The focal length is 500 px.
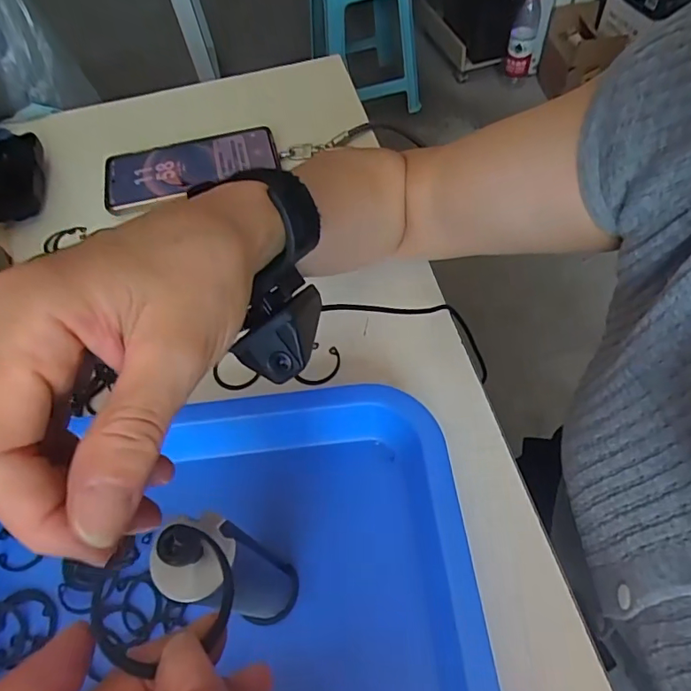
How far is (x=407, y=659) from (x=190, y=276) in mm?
233

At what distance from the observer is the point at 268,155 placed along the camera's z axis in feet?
1.581

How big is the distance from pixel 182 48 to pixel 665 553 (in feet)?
7.009

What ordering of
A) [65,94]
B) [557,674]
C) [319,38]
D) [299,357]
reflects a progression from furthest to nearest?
[319,38] → [65,94] → [557,674] → [299,357]

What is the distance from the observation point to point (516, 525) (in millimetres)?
292

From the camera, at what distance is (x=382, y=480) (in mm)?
308

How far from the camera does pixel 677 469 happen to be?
219 millimetres

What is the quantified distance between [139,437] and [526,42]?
1.879 metres

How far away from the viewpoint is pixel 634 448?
23.9 cm

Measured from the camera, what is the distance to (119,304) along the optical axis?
0.466 ft

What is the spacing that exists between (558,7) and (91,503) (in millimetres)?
1891

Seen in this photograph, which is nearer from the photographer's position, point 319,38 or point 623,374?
point 623,374

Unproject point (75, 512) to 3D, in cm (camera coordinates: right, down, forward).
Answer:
(-6.7, 4.1, 12.5)

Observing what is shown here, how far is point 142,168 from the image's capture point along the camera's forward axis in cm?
47.5

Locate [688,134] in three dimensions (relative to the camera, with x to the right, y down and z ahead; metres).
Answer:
(0.128, -0.079, 0.188)

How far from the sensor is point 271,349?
0.726 ft

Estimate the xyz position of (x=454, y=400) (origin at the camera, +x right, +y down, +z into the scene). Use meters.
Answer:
(0.074, 0.037, 0.338)

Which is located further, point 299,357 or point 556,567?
point 556,567

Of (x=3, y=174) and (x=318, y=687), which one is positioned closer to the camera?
(x=318, y=687)

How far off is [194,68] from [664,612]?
7.188 ft

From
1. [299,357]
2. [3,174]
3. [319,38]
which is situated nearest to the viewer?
[299,357]

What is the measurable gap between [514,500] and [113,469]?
241mm

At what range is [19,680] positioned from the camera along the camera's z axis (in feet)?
0.349
